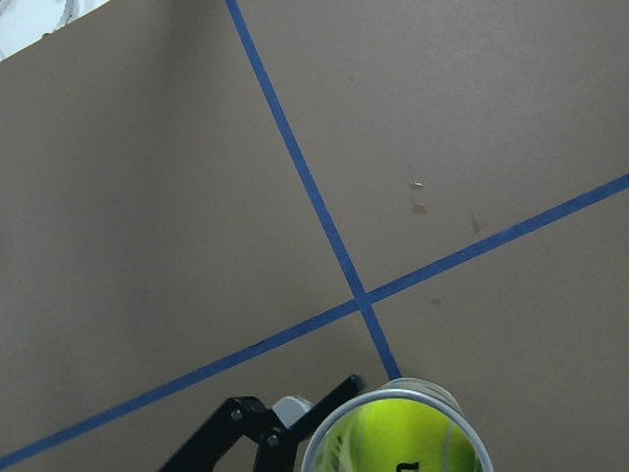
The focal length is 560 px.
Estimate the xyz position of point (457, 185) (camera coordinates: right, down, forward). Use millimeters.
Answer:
(117, -42, 459)

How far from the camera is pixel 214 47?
1.801 ft

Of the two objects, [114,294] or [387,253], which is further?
[114,294]

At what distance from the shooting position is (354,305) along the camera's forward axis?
18.06 inches

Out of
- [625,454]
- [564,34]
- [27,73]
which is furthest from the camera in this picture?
[27,73]

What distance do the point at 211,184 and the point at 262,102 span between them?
0.09m

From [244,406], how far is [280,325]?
0.507 feet

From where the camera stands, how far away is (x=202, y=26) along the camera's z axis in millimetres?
558

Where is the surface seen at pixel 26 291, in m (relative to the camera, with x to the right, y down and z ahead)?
(-0.272, 0.052, 0.540)

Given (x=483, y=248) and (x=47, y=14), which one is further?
(x=47, y=14)

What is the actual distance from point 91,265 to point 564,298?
40.9 centimetres

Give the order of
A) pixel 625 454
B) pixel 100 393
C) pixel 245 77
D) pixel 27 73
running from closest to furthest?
pixel 625 454
pixel 100 393
pixel 245 77
pixel 27 73

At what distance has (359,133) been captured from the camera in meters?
0.49

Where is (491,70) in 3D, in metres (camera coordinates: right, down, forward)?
(0.150, -0.141, 0.474)

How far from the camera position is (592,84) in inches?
17.71

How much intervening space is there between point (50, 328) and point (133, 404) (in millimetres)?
112

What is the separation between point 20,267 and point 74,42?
240mm

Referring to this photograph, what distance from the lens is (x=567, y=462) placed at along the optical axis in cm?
39.6

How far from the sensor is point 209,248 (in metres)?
0.50

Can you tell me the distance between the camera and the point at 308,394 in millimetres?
451

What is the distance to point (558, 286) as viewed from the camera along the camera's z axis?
42.3 centimetres

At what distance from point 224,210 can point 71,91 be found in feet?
0.73
